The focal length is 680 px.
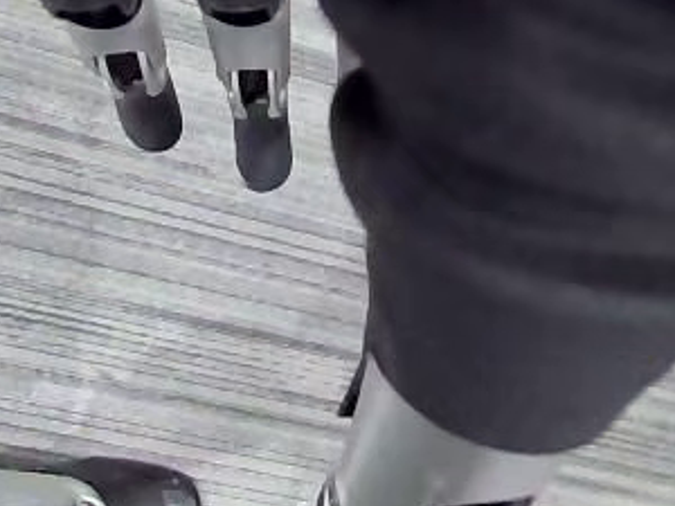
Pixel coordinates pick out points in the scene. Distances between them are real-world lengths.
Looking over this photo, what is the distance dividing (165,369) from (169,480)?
0.294 feet

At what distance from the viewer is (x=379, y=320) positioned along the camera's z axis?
0.07 m

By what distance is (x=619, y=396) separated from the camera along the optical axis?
0.07m

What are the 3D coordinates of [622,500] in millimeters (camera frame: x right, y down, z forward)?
(271, 236, 637)

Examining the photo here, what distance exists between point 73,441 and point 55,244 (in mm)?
165

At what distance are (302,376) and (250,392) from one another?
47 millimetres

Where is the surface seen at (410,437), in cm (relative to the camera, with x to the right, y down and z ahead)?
(0.8, 2.1, 7.6)

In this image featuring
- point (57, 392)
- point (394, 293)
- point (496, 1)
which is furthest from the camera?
point (57, 392)

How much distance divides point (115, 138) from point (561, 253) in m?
0.60

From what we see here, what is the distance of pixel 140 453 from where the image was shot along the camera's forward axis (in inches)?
21.84

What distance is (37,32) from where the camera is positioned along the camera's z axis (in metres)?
0.61

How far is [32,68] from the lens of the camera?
604 millimetres

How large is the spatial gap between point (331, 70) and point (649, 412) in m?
0.46

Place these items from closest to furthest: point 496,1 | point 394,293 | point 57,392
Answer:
point 496,1 < point 394,293 < point 57,392

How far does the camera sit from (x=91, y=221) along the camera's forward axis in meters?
0.59

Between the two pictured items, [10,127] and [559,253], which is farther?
[10,127]

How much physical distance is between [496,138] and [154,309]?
22.09 inches

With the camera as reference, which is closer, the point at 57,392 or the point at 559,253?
the point at 559,253

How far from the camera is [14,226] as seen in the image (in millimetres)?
573

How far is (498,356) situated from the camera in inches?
2.47

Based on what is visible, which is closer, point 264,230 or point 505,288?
point 505,288

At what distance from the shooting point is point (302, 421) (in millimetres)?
586

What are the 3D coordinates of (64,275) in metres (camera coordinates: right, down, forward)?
(-0.230, 0.020, 0.572)
